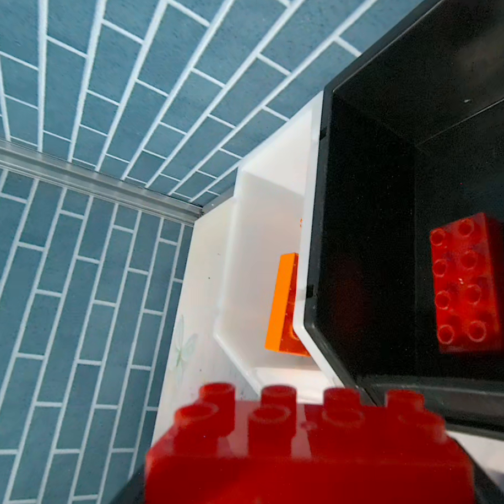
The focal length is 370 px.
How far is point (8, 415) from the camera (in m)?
0.538
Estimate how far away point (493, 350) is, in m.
0.169
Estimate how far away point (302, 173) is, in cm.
31.1
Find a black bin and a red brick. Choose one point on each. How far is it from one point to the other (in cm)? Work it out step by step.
Black bin: pixel (359, 220), depth ≈ 21.6 cm
Red brick: pixel (307, 472), depth ≈ 6.5 cm
Gap in the image plane ≈ 6.0 cm
Depth gap = 21.6 − 6.5 = 15.1 cm
Distance = √(gap in the image plane² + depth gap²) = √(6.0² + 15.1²) = 16.2 cm
